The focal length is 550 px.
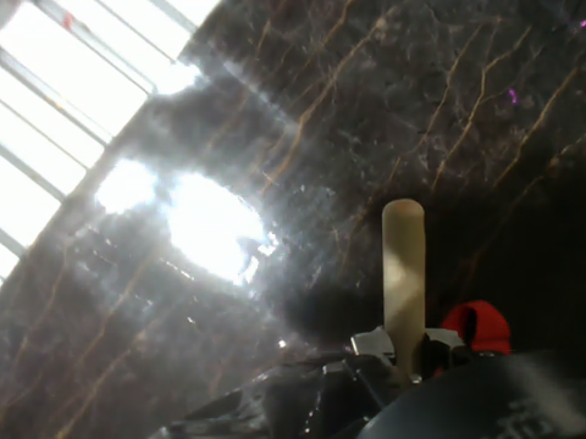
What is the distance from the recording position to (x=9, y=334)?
364mm

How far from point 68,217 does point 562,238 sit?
0.33m

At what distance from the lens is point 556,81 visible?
365 mm

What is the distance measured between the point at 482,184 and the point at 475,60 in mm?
83

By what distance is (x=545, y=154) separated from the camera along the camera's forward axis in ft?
1.20

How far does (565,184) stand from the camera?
36.6cm

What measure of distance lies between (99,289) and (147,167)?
0.280 feet

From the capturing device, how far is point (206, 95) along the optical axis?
365 mm

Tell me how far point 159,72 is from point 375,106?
0.471 feet

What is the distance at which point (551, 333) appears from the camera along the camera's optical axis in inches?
14.41

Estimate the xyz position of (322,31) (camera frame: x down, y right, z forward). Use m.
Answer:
(-0.124, 0.020, 0.365)

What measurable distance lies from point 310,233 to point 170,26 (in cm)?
16.4

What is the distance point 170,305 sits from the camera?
0.36 m

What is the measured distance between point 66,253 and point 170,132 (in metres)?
0.10

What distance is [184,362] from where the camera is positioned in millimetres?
364

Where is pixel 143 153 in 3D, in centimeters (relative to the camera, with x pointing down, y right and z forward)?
(-4.3, -9.8, 36.5)

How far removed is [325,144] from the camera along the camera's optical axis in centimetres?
36.5

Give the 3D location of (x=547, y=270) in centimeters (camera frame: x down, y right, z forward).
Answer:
(3.4, 17.0, 36.6)
